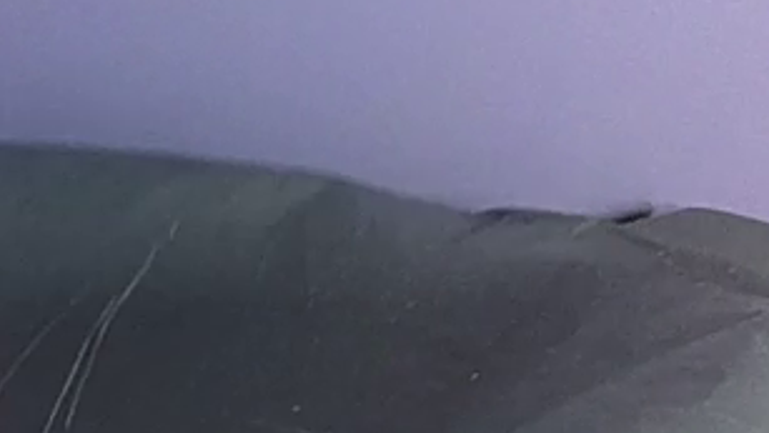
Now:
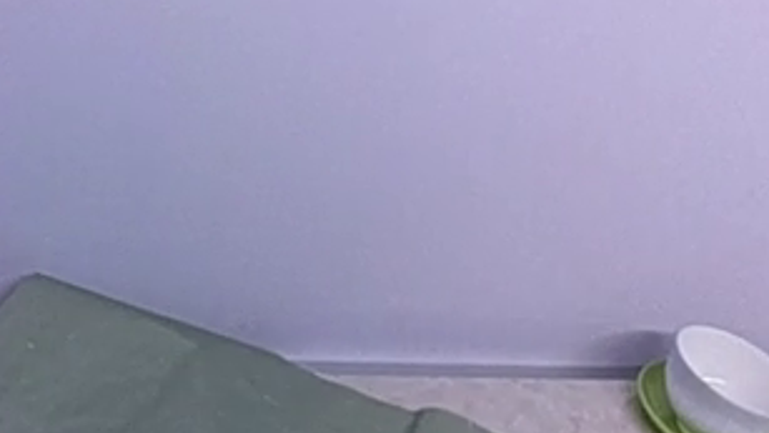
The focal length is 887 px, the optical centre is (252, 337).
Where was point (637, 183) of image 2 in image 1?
[746, 159]
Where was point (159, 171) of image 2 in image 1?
[284, 128]
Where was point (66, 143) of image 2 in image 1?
[189, 98]
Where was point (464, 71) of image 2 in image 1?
[605, 45]
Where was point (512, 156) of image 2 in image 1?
[635, 128]
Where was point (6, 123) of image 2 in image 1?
[126, 76]
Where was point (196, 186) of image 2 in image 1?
[320, 144]
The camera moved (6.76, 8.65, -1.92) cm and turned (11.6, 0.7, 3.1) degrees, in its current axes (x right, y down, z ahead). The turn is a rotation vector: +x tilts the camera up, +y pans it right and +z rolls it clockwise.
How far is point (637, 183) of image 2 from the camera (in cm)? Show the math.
Match in image 1: (746, 159)
Lens distortion: too large to triangulate
Estimated depth ≈ 64.1 cm
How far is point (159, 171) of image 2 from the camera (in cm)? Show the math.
Match in image 1: (284, 128)
Lens distortion: small
Corrected for the turn = (284, 128) rotated by (-11.6, -0.7, -3.1) degrees = (266, 310)
Disparity in y = 310 − 171 = 139 px
Pixels from centre = 310 − 337 = -27 px
Depth = (focal length × move down − pixels from centre × move ahead) ÷ disparity = (887 × 8.65 − (-27) × (-1.92)) ÷ 139 = (7672.55 − 51.84) ÷ 139 = 7620.71 ÷ 139 = 54.8 cm
